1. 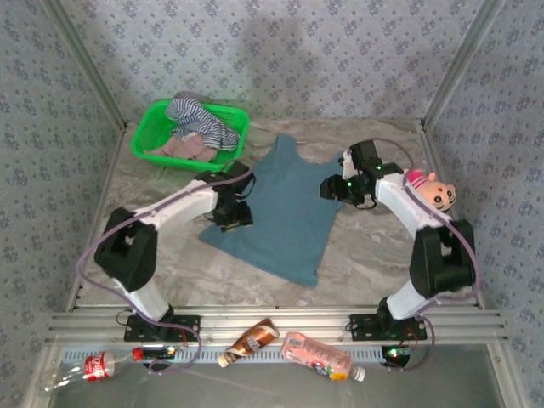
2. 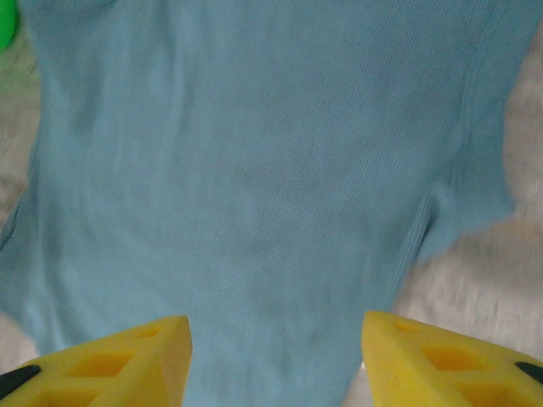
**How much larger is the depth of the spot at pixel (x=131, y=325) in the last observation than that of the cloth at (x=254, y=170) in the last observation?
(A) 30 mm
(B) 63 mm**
B

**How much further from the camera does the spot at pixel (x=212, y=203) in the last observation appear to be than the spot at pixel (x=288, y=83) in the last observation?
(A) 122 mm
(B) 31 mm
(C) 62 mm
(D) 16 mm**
B

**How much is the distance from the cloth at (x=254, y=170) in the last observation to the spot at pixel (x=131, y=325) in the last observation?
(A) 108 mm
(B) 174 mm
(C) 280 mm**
B

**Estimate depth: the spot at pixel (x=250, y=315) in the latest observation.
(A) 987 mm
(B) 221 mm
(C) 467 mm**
B

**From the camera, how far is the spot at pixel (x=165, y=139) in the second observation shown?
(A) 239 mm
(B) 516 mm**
A

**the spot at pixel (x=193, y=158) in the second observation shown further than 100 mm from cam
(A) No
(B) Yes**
B

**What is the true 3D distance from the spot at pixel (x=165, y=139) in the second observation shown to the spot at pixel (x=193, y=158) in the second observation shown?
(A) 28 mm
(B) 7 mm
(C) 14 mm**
A

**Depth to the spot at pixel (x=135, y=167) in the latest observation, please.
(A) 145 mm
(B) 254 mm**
B

